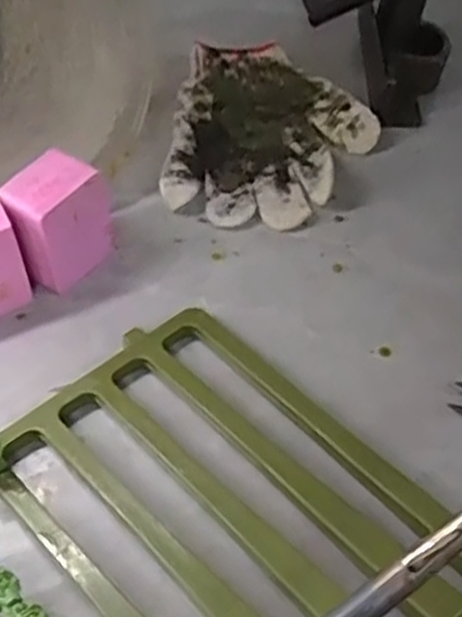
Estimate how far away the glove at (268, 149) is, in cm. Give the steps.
Opposite edges: (172, 136), (380, 136)
Actual size ≈ 15.8 cm
Size in pixels = 380 - 172 = 208 px
Focal length ≈ 790 px
Distance = focal length * actual size / size in pixels = 790 * 15.8 / 208 = 60.0 cm
